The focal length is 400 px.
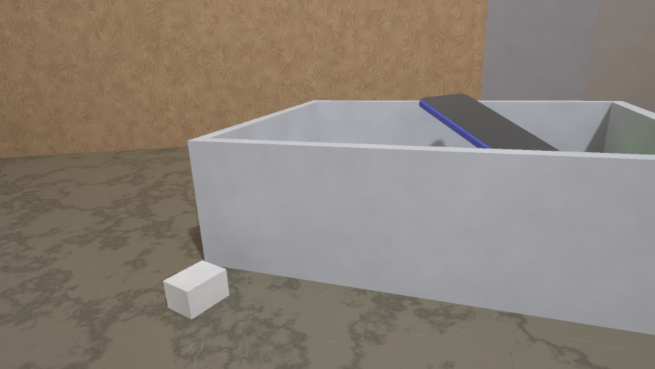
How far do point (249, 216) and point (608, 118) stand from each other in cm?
44.1

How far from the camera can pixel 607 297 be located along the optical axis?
0.899ft

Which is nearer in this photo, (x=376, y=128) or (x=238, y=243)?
(x=238, y=243)

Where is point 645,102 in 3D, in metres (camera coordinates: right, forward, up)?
(0.663, 0.843, 0.171)

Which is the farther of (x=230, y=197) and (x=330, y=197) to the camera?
(x=230, y=197)

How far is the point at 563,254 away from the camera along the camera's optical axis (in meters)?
0.275

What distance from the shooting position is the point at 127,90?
2.826 ft

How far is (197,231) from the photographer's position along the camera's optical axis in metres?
0.461

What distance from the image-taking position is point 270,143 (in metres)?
0.328

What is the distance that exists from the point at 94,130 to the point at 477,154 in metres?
0.862

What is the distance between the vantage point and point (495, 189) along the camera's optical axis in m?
0.277

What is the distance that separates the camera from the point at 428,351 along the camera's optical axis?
265 millimetres

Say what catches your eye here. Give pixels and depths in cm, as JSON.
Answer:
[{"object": "phone", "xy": [481, 124], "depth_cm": 42.9}, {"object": "block", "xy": [196, 288], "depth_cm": 30.5}]

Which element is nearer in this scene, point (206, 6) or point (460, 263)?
point (460, 263)

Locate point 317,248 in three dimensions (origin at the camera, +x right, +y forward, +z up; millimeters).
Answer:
(-9, 340, -54)

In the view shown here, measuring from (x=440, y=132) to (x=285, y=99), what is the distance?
1.459 ft

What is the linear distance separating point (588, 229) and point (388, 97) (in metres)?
0.706

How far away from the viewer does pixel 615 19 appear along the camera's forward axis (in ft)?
2.965
